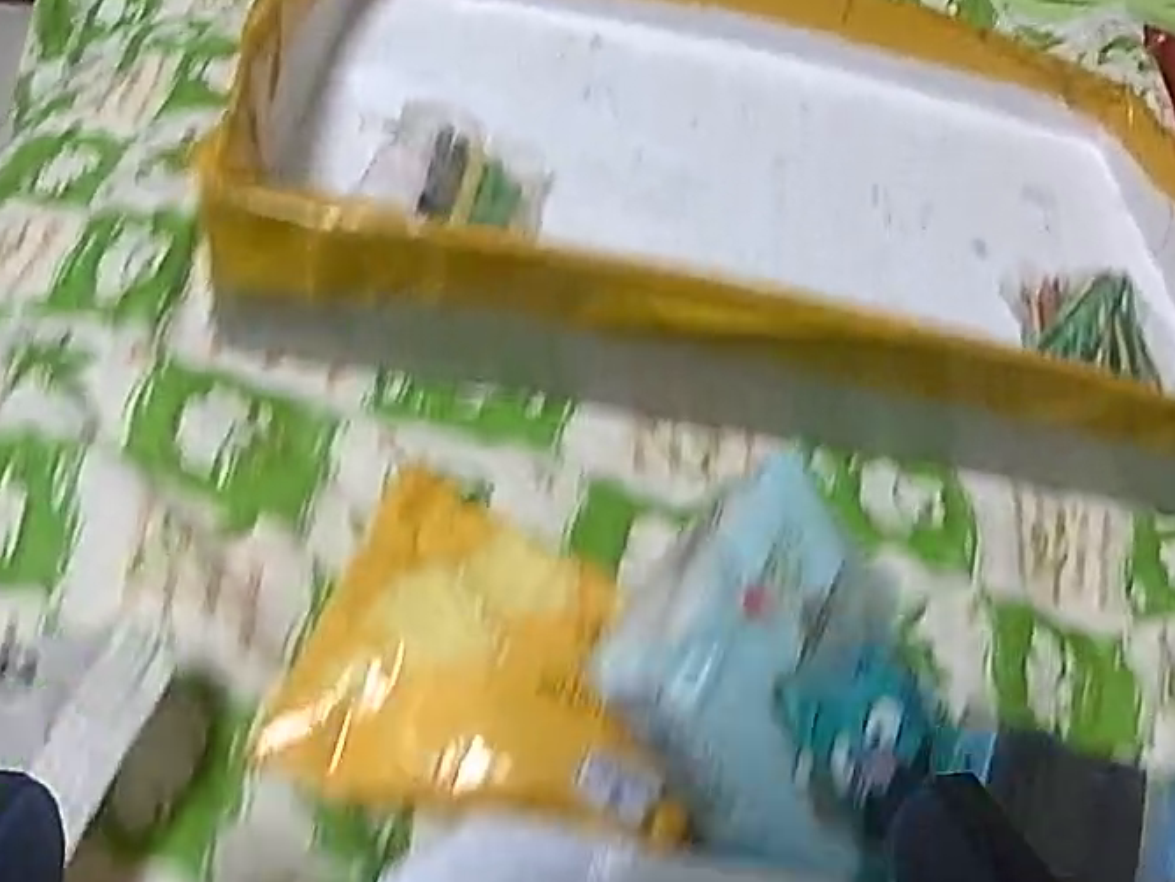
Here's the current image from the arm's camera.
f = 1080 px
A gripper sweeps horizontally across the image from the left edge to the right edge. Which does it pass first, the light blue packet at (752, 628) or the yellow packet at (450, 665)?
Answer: the yellow packet
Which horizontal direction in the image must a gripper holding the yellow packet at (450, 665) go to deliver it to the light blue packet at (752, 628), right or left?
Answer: right
